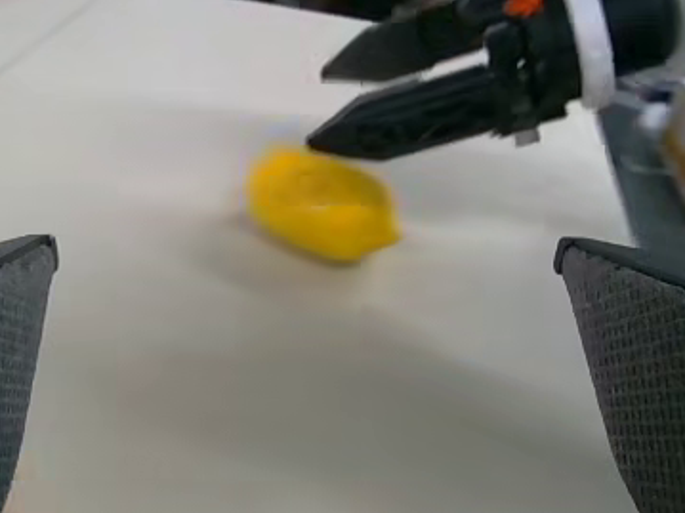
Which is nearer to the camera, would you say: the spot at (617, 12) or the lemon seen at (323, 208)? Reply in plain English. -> Pretty sure it's the spot at (617, 12).
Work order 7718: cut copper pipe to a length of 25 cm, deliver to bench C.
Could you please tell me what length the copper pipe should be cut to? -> 25 cm
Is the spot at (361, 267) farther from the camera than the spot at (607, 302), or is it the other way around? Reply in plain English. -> Probably the spot at (361, 267).
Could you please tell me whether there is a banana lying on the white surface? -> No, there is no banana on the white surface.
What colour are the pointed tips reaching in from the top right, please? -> Black
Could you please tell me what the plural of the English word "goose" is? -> Geese
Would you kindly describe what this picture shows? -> A blurry yellow object that looks like a lemon rests on a white surface, with black pointed gripper tips above it and dark textured gripper fingers at both sides.
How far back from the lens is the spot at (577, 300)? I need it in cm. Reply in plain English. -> Maybe 10.2 cm.
